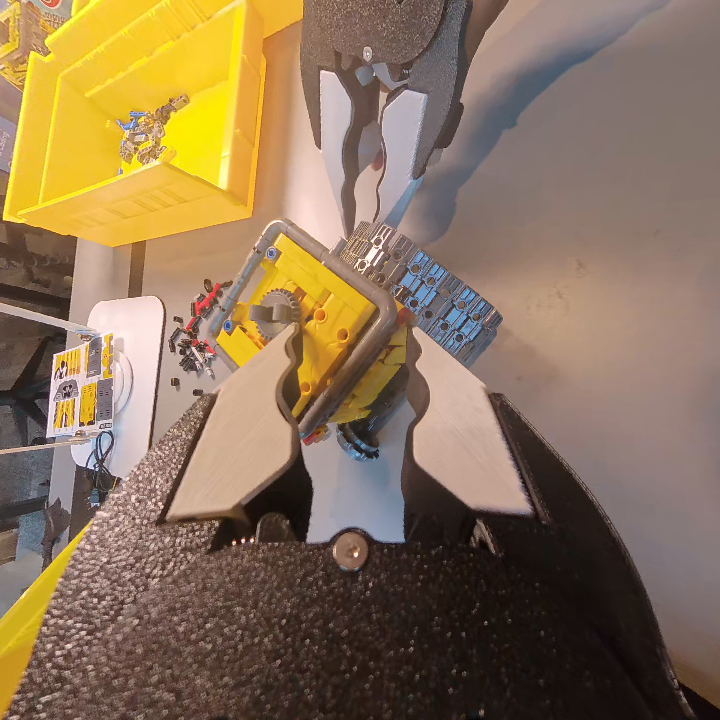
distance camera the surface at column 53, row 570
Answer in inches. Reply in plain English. The depth of the surface at column 53, row 570 is 9.4in.
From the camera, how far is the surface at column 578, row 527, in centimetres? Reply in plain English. Relative to the camera, the surface at column 578, row 527 sits at a depth of 6.0cm.
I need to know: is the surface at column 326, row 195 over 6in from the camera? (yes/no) yes
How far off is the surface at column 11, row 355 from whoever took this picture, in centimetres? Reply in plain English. Measured from the camera, the surface at column 11, row 355 is 209.3cm away.
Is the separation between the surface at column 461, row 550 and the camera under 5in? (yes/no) yes
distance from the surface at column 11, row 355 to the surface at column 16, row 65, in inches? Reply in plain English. Measured in 3D, the distance from the surface at column 11, row 355 to the surface at column 16, row 65 is 104.8in.
